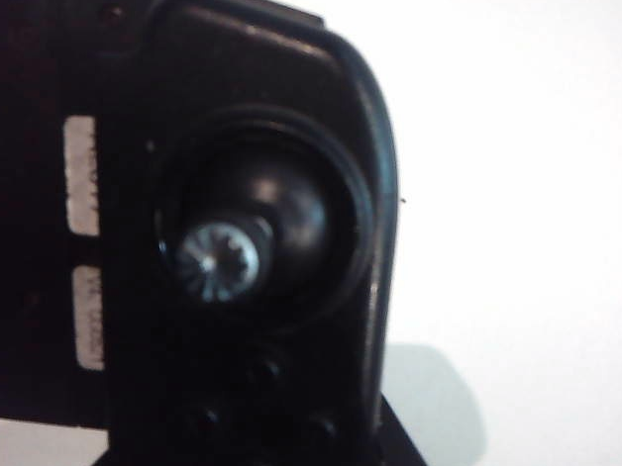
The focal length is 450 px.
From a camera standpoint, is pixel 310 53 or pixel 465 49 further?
pixel 465 49

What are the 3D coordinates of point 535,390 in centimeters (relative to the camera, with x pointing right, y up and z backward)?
(5.7, -4.0, -11.5)

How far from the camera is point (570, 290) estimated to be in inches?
4.21

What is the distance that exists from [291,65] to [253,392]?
0.05m

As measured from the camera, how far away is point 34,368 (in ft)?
0.29

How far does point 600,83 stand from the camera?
0.307ft

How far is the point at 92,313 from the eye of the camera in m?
0.08

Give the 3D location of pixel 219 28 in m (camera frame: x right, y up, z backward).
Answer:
(-0.013, 0.030, -0.067)

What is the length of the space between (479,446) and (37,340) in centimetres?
11.0

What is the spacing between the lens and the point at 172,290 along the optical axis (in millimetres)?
72

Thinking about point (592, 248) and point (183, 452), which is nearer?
point (183, 452)

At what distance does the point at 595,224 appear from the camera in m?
0.10

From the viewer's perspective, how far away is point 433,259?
10.8cm

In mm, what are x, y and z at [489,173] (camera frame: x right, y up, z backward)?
(40, 13, -101)

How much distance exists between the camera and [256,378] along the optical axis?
0.07 metres

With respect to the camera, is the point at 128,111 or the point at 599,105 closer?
the point at 128,111

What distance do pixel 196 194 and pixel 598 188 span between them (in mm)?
87

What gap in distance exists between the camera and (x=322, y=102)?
0.07m

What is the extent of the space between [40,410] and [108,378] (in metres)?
0.03

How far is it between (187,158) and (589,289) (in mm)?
96

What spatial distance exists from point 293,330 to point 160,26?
0.166ft
